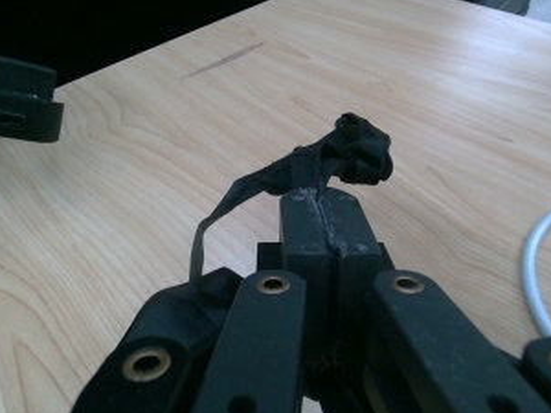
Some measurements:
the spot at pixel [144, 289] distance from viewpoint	197 mm.
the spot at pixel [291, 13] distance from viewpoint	407 mm.
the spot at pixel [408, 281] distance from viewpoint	73 mm.
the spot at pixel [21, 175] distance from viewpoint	263 mm.
